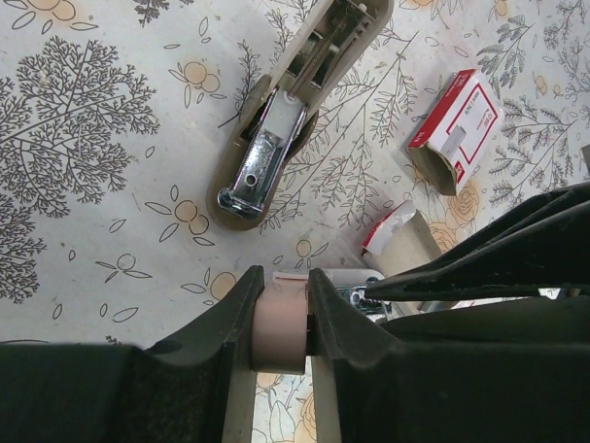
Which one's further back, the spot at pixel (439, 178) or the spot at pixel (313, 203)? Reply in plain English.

The spot at pixel (439, 178) is farther.

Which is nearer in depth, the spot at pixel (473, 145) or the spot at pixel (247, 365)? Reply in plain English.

It's the spot at pixel (247, 365).

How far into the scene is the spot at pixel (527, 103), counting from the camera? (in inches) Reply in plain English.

Around 10.4 inches.

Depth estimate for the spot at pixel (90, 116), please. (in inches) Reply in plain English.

The spot at pixel (90, 116) sits about 5.8 inches away.

